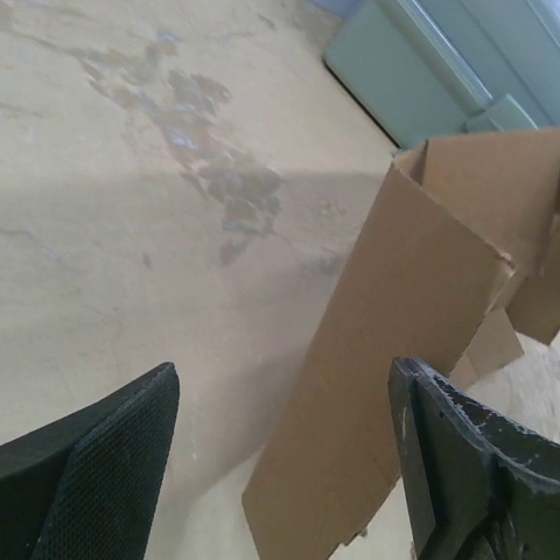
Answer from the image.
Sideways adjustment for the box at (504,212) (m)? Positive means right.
+0.085
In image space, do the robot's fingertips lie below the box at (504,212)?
yes
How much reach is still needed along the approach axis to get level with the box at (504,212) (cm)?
7.9
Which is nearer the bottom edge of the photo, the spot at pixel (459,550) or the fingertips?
the spot at pixel (459,550)
